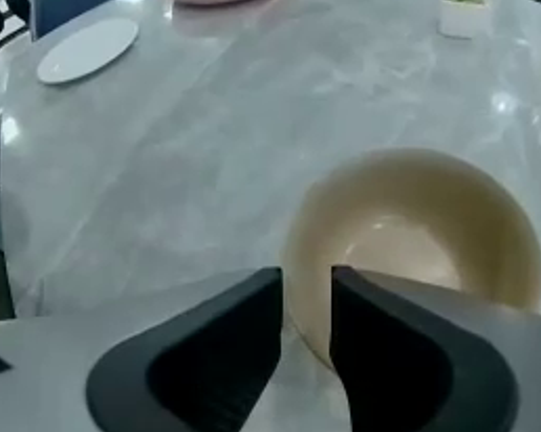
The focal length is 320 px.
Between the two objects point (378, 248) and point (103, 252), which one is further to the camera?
point (103, 252)

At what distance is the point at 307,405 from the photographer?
0.533ft

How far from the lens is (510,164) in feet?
0.660

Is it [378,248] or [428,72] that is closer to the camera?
[378,248]

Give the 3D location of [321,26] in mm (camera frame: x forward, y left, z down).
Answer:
(328, -60, -224)

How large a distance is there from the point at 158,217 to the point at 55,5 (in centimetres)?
70.8

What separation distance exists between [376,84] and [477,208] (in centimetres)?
18.1

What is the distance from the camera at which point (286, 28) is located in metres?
0.336

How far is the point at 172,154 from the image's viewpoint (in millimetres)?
261

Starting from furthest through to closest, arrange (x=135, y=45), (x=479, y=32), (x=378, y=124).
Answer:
(x=135, y=45) → (x=479, y=32) → (x=378, y=124)

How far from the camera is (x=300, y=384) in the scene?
168 mm

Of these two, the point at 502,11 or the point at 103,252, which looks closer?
the point at 103,252

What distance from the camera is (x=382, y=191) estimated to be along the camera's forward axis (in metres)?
0.142

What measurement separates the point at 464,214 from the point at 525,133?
159 millimetres

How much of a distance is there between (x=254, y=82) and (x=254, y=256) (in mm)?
176

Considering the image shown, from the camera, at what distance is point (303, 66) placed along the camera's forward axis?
0.963 ft

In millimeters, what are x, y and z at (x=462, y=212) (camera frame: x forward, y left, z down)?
(132, -86, 3)

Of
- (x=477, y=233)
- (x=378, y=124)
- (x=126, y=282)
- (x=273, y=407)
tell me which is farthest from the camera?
(x=378, y=124)

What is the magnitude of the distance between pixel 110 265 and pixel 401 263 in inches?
7.33

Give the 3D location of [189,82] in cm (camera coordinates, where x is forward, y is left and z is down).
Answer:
(30.7, 8.7, -13.4)

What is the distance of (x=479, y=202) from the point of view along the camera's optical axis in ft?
0.415

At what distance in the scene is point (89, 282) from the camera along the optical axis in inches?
8.45
